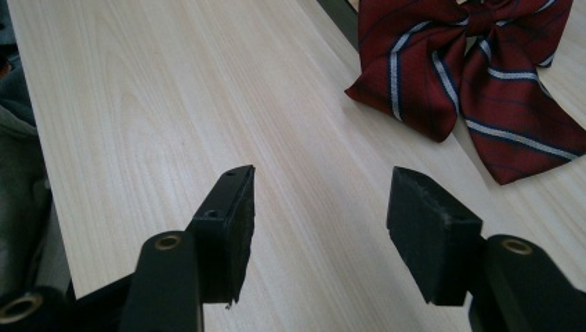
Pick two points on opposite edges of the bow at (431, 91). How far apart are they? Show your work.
Actual size ≈ 11.8 cm
Edges: (346, 91), (546, 91)
Apparent size = 546 - 346 = 200 px
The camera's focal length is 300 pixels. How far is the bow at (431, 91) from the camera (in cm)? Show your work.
Distance = focal length · actual size / apparent size = 300 · 11.8 / 200 = 17.7 cm
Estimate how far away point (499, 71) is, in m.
0.178
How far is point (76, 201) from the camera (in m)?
0.199
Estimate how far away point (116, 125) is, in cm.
21.3
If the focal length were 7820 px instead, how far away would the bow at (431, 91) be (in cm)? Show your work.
Distance = focal length · actual size / apparent size = 7820 · 11.8 / 200 = 461.4 cm
